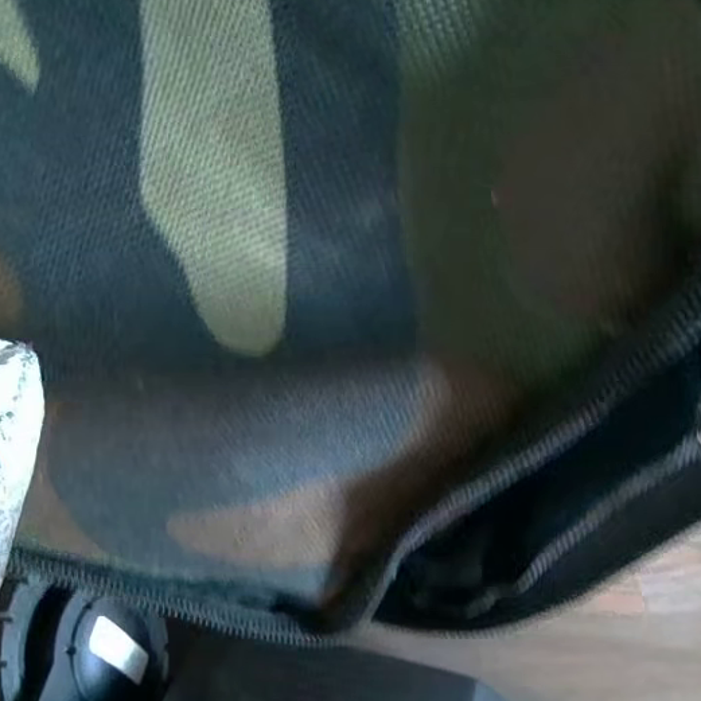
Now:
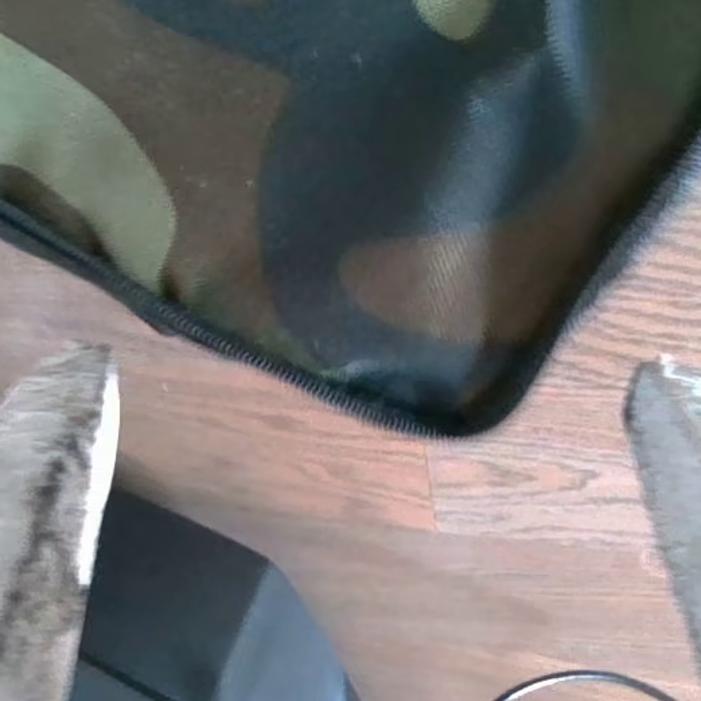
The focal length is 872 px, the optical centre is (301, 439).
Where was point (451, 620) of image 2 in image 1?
[687, 692]
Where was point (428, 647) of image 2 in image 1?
out of view
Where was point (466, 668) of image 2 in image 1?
out of view
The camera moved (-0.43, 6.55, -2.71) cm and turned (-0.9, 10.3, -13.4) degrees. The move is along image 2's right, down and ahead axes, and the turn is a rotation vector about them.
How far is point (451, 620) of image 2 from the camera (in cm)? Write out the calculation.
Match in image 1: (687, 692)
Lens distortion: small
Corrected for the turn = (687, 692) rotated by (0.9, -10.3, 13.4) degrees = (450, 724)
Disparity in y = 724 - 620 = 104 px
Pixels from centre = 724 - 439 = 285 px
Depth = (focal length * move down - pixels from centre * move ahead) / disparity = (872 * 6.55 - 285 * (-2.71)) / 104 = (5711.6 - (-772.35)) / 104 = 6483.95 / 104 = 62.3 cm
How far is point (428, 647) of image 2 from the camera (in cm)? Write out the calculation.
Match in image 1: out of view, so can't triangulate
Estimated depth: about 65.0 cm
